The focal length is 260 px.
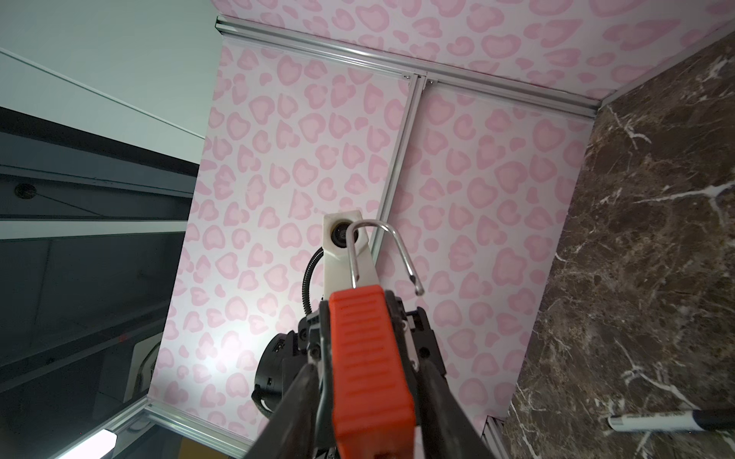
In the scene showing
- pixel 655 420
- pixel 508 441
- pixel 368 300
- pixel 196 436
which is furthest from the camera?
pixel 196 436

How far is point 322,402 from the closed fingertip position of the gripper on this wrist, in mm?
30

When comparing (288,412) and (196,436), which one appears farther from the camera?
(196,436)

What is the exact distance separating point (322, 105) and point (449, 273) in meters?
0.532

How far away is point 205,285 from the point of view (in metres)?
0.738

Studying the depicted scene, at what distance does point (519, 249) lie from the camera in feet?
2.086

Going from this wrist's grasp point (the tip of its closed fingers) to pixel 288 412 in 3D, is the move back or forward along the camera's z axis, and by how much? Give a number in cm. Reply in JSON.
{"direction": "back", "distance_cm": 2.5}

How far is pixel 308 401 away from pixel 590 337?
1.700ft

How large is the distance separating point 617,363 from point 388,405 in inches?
18.48

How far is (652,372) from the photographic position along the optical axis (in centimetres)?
31.1

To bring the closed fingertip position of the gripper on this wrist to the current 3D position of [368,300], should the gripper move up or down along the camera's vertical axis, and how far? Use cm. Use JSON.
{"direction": "up", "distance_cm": 2.7}

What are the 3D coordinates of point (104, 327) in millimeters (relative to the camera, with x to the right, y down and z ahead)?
(-2135, 734, 2094)

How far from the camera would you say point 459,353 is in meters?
0.662

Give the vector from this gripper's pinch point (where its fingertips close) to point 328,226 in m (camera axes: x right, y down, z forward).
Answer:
(-0.028, -0.054, 0.107)

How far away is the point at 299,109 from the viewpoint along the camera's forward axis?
0.696 metres

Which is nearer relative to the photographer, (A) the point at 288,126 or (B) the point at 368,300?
(B) the point at 368,300

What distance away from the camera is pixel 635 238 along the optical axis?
0.381 m

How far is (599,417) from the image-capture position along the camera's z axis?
36.4cm

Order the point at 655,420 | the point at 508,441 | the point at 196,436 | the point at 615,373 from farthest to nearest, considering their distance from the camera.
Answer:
the point at 196,436 → the point at 508,441 → the point at 615,373 → the point at 655,420

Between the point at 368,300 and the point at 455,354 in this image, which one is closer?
the point at 368,300

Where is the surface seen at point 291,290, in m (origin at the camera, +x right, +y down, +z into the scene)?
(-0.206, 0.155, 0.712)

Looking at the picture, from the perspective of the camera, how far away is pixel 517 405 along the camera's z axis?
549 mm

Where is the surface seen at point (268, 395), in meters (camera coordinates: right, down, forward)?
(-0.085, 0.135, 0.225)

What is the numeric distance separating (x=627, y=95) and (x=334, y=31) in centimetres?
61.2

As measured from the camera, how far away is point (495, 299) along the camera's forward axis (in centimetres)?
64.6

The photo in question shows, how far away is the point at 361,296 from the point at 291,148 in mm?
680

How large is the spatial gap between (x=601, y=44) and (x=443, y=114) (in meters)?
0.295
